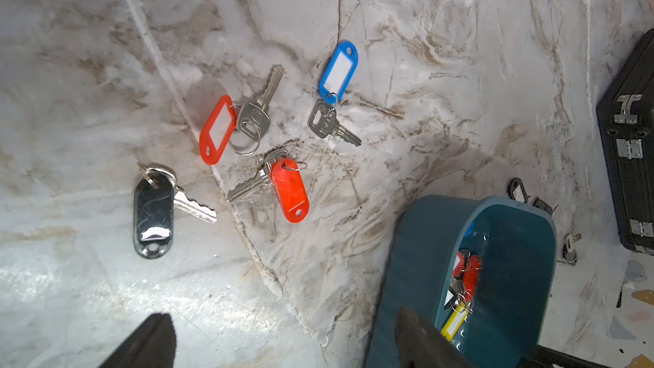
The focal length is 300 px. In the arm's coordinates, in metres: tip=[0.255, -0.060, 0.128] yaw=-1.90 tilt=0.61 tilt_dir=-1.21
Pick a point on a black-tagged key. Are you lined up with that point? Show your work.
Black-tagged key: pixel (152, 212)
Going straight down, the gripper lands at: (202, 222)
Offset right in the image ≈ -0.029 m
Offset up in the image ≈ 0.011 m
Image right, in the arm's axes = (cos(yaw), sin(yaw)) = (cos(-1.90), sin(-1.90)) = (-0.323, -0.946)
Image up, in the arm's axes = (-sin(yaw), cos(yaw)) = (0.946, -0.323)
Move = offset right × image right + offset up × image up = -0.029 × (-0.323, -0.946) + 0.011 × (0.946, -0.323) = (0.020, 0.024) m
New position = tip + move = (0.255, -0.060) + (0.020, 0.024) = (0.275, -0.036) m
Distance to move = √(0.020² + 0.024²) = 0.031 m
Lined up (within 0.02 m)? 0.031 ≥ 0.02, so no
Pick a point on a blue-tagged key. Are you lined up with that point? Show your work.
Blue-tagged key: pixel (337, 72)
Going straight down, the gripper lands at: (202, 222)
Offset right in the image ≈ 0.102 m
Offset up in the image ≈ 0.095 m
Image right, in the arm's axes = (cos(yaw), sin(yaw)) = (cos(-1.90), sin(-1.90)) = (-0.323, -0.946)
Image up, in the arm's axes = (-sin(yaw), cos(yaw)) = (0.946, -0.323)
Move = offset right × image right + offset up × image up = 0.102 × (-0.323, -0.946) + 0.095 × (0.946, -0.323) = (0.057, -0.127) m
New position = tip + move = (0.255, -0.060) + (0.057, -0.127) = (0.312, -0.187) m
Distance to move = √(0.057² + (-0.127)²) = 0.139 m
Lined up (within 0.02 m)? 0.139 ≥ 0.02, so no
